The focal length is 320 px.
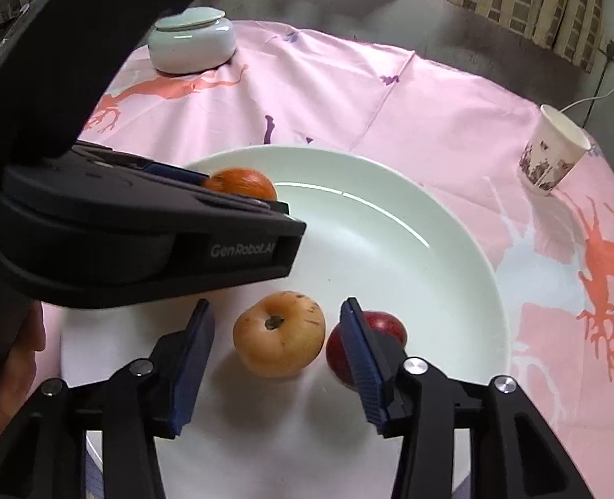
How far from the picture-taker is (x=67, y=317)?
13.5cm

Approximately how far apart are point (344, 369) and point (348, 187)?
0.436 ft

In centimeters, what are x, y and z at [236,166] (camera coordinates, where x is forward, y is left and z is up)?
(22.1, 5.1, 6.0)

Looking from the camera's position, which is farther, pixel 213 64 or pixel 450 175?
pixel 213 64

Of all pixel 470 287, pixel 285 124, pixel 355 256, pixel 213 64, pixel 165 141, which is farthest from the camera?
pixel 213 64

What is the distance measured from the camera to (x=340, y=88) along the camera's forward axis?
367mm

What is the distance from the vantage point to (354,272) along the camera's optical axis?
203 millimetres

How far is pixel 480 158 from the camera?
0.305 meters

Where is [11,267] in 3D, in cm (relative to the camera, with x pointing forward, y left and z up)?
(3.5, 4.9, -0.4)

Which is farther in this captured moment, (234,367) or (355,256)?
(355,256)

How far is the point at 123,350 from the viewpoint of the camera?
0.154 meters

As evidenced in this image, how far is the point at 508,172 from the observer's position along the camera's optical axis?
0.295 m

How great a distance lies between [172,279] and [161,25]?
0.455 m

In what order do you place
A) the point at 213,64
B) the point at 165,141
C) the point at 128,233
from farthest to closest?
the point at 213,64, the point at 165,141, the point at 128,233

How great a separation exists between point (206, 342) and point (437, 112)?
38.4 cm

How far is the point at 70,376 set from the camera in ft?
0.386

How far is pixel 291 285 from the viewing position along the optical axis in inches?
7.68

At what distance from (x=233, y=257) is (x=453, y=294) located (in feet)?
0.531

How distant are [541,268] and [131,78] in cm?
56.7

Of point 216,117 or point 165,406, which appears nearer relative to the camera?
point 165,406

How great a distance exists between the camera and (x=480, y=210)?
257 mm

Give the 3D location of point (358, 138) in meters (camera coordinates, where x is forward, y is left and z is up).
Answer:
(0.307, -0.054, 0.113)

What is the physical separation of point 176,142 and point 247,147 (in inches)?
3.85
